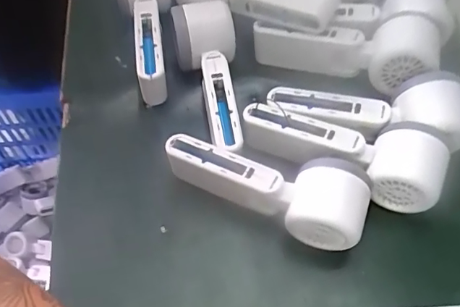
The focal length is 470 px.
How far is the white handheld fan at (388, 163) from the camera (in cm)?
39.4
